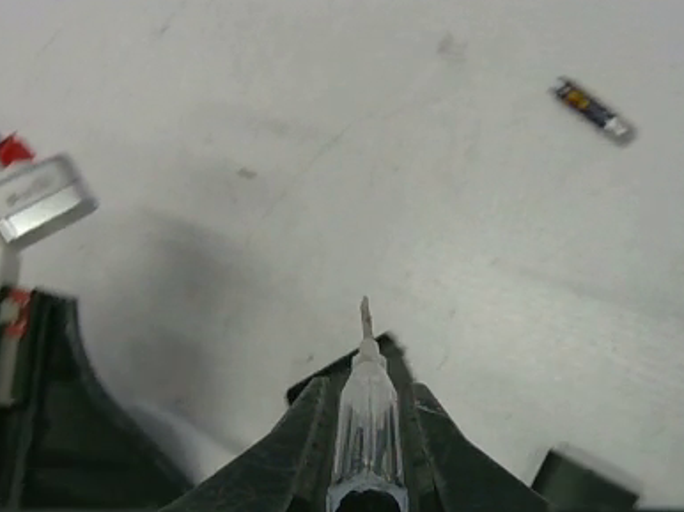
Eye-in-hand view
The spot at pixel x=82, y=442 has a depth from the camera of thirty-two centimetres.
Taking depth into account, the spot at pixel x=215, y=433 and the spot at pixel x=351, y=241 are thirteen centimetres apart.
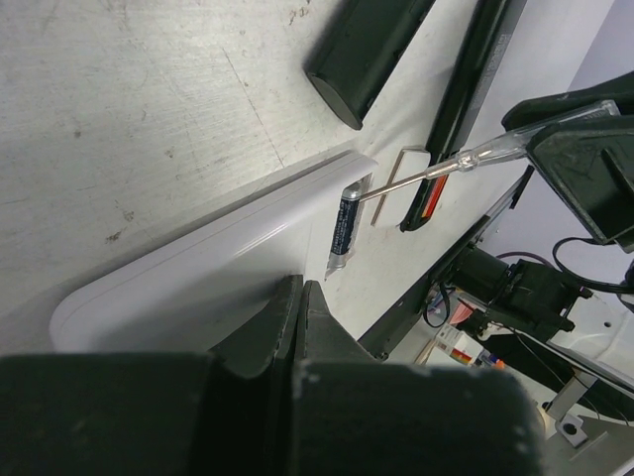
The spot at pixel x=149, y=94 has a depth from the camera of nine centimetres.
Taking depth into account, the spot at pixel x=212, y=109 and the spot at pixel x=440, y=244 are thirty-six centimetres apart.
